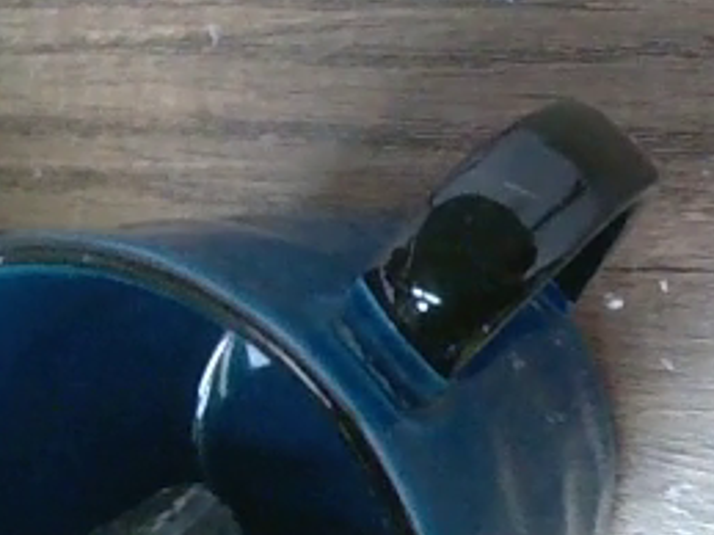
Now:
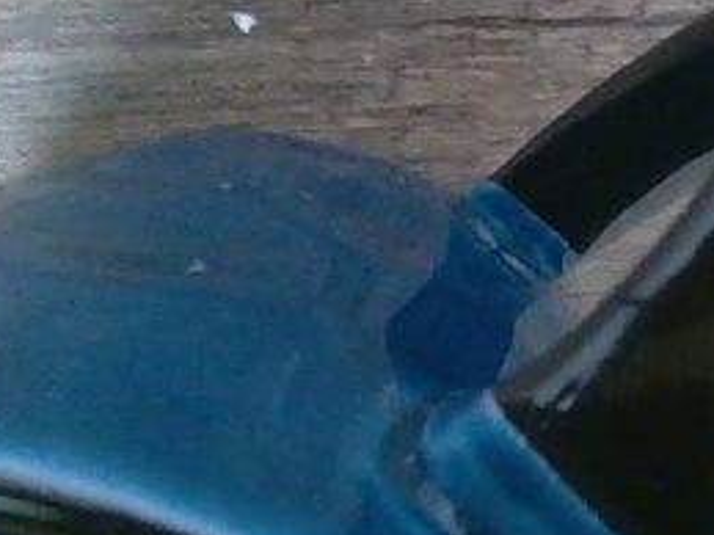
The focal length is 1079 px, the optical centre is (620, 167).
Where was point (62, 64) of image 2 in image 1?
hidden
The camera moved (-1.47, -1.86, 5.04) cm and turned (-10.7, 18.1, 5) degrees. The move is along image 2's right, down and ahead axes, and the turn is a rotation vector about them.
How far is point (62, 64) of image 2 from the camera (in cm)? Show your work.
Match in image 1: hidden, so can't triangulate
Depth ≈ 11.9 cm
